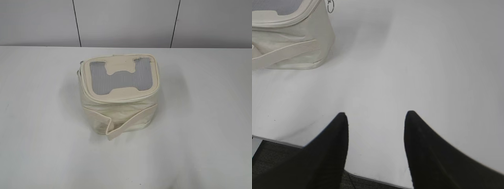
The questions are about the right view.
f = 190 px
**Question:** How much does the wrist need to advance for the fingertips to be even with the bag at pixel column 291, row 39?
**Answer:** 11.8 in

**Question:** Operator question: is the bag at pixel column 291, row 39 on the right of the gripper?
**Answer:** No

